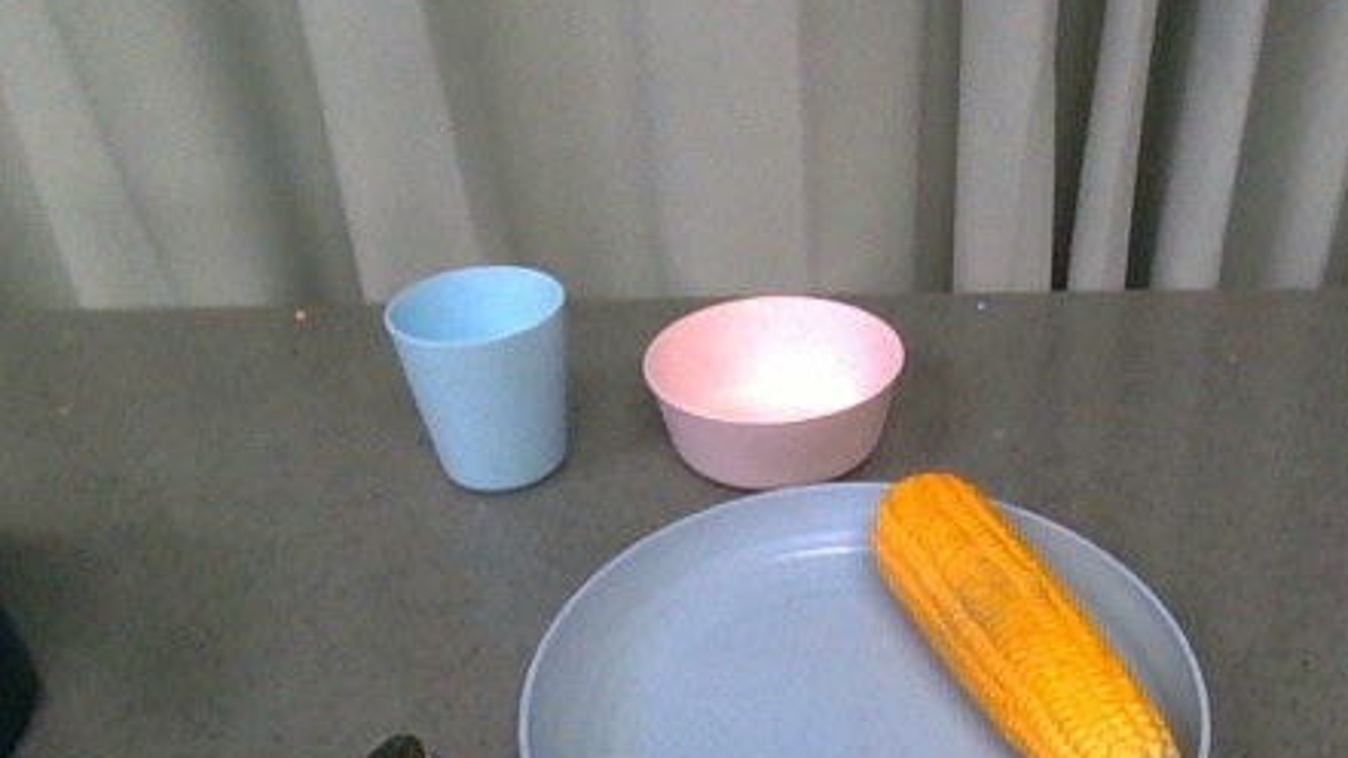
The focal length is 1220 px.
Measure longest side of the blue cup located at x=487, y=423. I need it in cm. About 10.4 cm.
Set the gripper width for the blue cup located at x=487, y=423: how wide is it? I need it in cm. Probably around 6.7 cm.
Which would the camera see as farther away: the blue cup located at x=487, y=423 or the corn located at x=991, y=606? The blue cup lies farther out.
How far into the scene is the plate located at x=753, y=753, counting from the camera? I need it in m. 0.411 m.
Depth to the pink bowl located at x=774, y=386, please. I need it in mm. About 611 mm from the camera.
